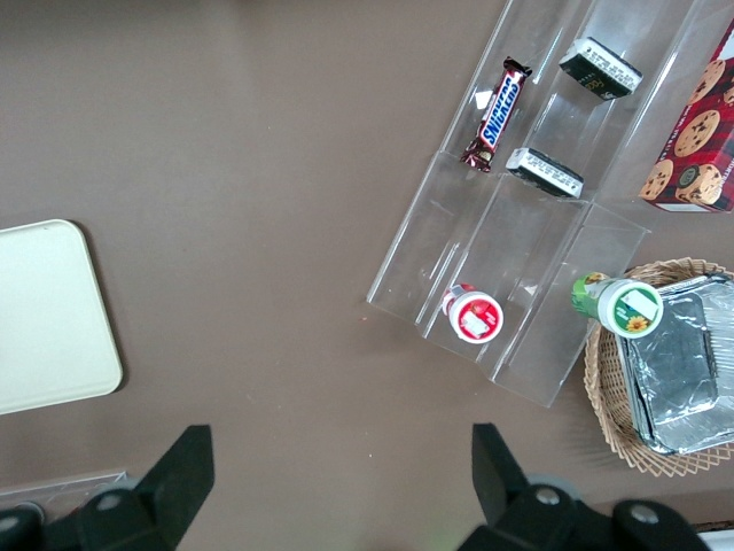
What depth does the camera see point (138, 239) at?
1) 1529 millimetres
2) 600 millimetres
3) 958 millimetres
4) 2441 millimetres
2)

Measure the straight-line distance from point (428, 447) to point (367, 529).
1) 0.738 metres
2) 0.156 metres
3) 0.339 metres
2)

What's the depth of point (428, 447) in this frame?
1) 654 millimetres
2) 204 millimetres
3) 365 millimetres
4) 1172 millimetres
1)

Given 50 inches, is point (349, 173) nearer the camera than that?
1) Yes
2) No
1)

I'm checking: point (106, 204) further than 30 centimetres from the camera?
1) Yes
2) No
1)

